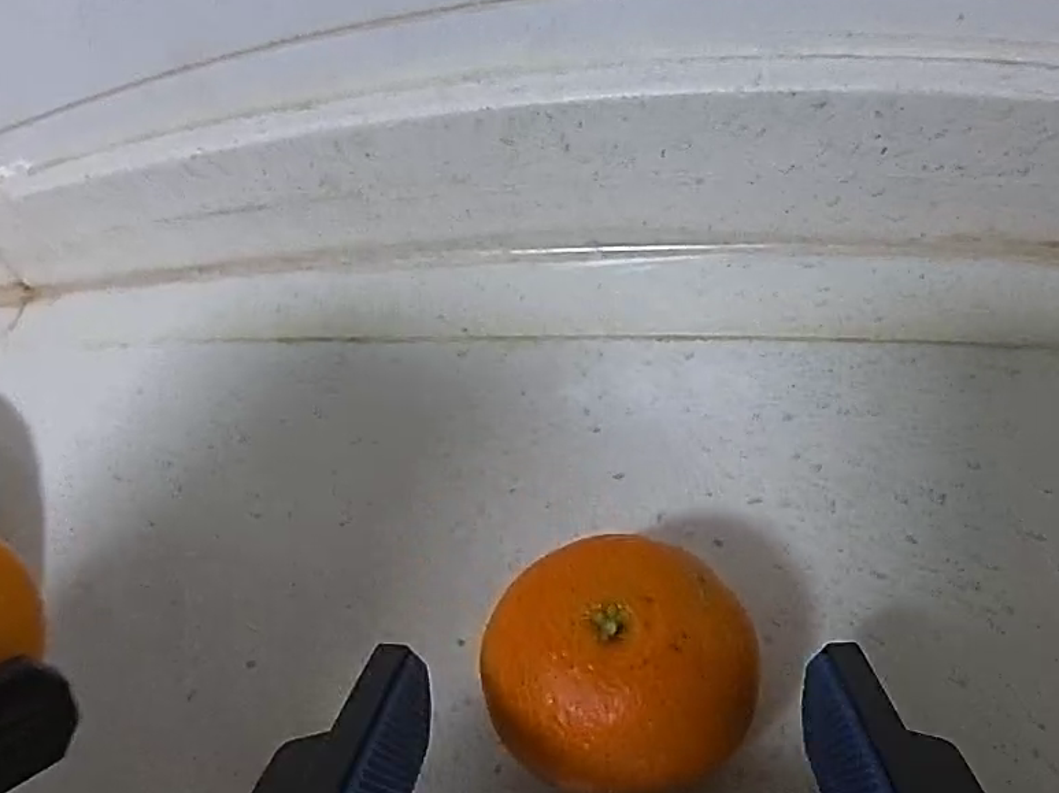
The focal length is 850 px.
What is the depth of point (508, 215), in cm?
20.0
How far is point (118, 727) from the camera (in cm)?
14.9
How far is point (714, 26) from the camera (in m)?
0.162
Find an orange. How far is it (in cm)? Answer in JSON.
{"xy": [621, 663], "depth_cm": 10.9}
